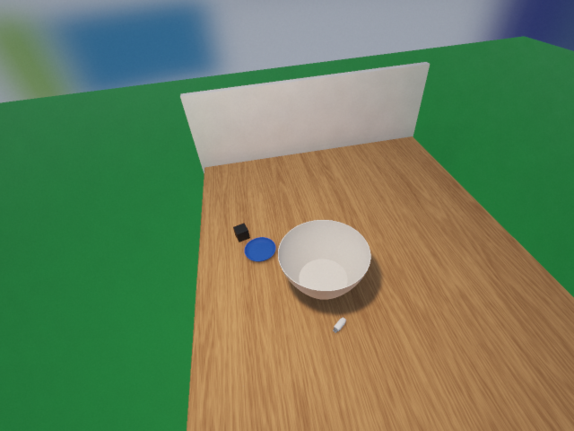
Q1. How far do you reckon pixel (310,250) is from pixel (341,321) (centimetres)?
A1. 16.5

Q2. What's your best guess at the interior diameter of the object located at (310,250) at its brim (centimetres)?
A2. 16.9

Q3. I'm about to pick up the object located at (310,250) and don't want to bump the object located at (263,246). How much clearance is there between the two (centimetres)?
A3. 5.8

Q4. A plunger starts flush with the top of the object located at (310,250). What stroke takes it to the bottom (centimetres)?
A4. 8.3

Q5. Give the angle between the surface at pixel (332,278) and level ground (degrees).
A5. 0

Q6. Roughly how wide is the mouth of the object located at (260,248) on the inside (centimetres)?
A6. 6.8

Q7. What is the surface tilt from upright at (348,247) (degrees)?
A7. 24

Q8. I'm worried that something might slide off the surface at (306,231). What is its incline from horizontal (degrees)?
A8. 73

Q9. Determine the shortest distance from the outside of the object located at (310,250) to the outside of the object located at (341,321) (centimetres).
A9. 3.7

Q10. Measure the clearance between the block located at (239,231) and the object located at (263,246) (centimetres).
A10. 1.7

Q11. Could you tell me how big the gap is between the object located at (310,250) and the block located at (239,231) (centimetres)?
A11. 13.0

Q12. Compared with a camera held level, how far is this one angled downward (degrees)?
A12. 42

